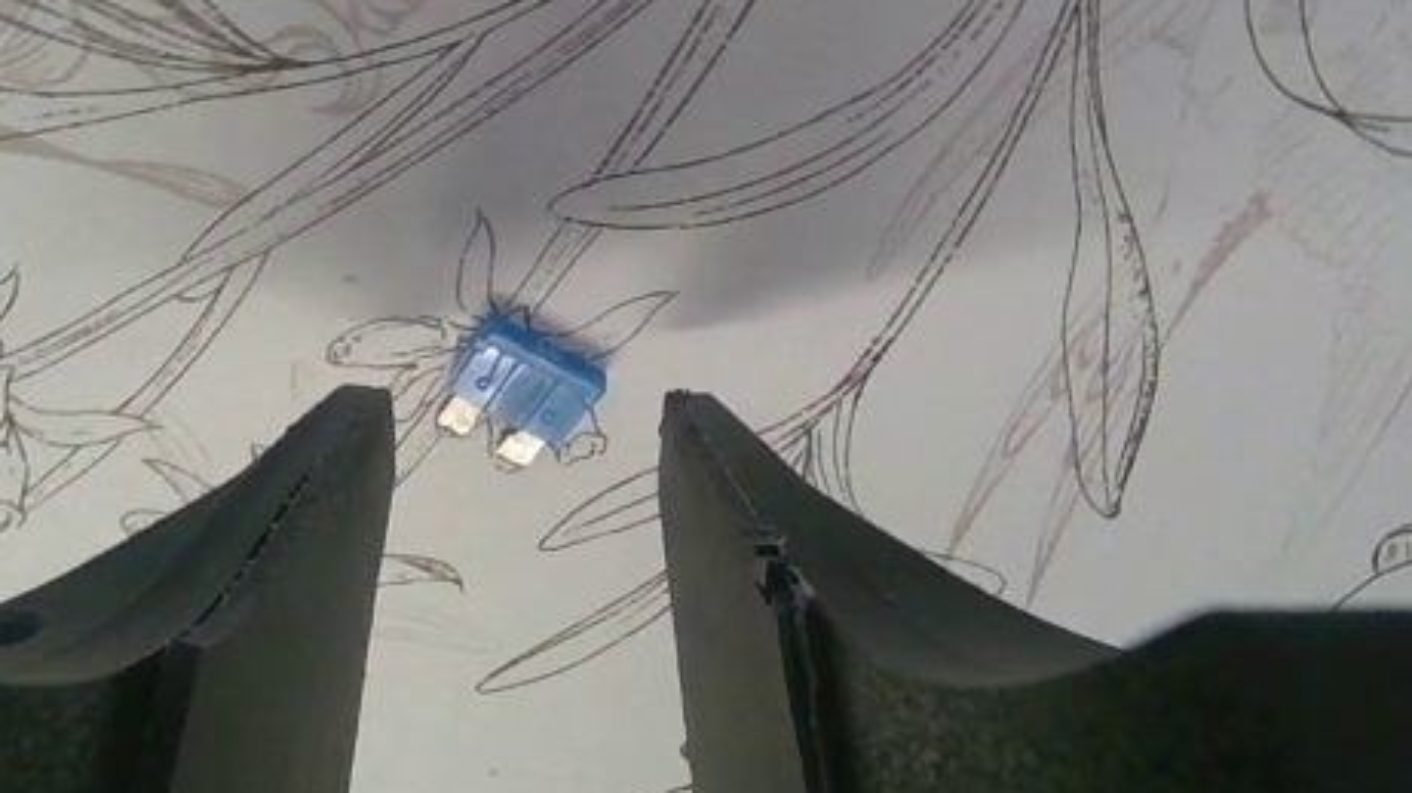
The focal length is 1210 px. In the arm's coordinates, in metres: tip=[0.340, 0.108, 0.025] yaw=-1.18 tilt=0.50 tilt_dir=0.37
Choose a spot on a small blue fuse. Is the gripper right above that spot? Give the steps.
Small blue fuse: pixel (522, 381)
Going straight down, the gripper lands at: (499, 366)
Gap right in the image ≈ 0.003 m
Gap up in the image ≈ -0.002 m
Image right, in the arm's axes = (cos(yaw), sin(yaw)) = (cos(-1.18), sin(-1.18)) = (0.381, -0.925)
Image up, in the arm's axes = (-sin(yaw), cos(yaw)) = (0.925, 0.381)
Move = gap right × image right + gap up × image up = 0.003 × (0.381, -0.925) + (-0.002) × (0.925, 0.381) = (-0.001, -0.004) m
Target = tip + move = (0.340, 0.108) + (-0.001, -0.004) = (0.339, 0.104) m
Length of the move = √((-0.001)² + (-0.004)²) = 0.004 m
Lined up (within 0.02 m)? 0.004 < 0.02, so yes
